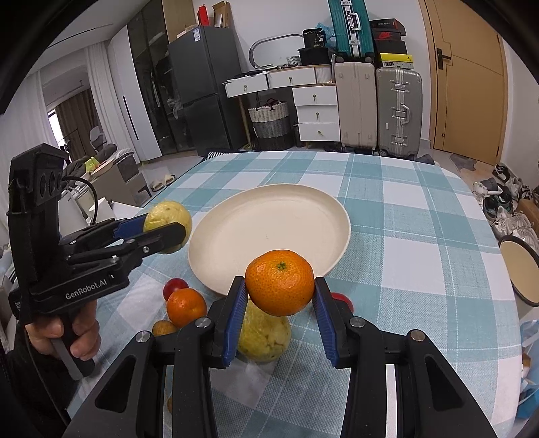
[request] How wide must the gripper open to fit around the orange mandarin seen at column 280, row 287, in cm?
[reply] 4cm
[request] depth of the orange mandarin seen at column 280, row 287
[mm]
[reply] 103mm
